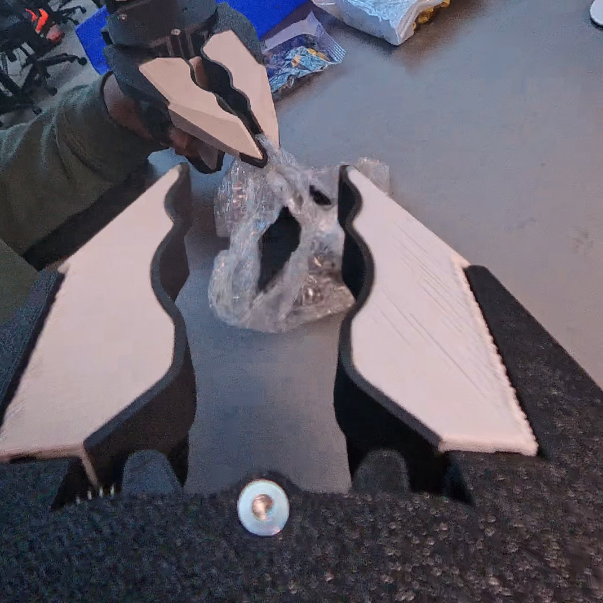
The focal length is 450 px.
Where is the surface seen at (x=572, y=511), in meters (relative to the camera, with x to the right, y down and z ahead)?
(0.032, 0.024, 0.064)

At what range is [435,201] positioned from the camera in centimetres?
27.1

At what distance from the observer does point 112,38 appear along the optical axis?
0.247 metres

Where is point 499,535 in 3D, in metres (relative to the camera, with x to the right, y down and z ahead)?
(0.021, 0.024, 0.057)

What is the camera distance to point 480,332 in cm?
8.4

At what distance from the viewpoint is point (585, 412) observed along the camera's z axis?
74mm

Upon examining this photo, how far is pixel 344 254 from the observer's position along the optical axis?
0.109m

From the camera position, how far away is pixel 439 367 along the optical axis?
0.078 meters

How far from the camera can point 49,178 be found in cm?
39.3

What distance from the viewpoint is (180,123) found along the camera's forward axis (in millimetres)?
236

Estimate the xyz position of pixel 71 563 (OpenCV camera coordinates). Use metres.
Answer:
(-0.024, 0.026, 0.052)

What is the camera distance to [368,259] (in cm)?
9.8
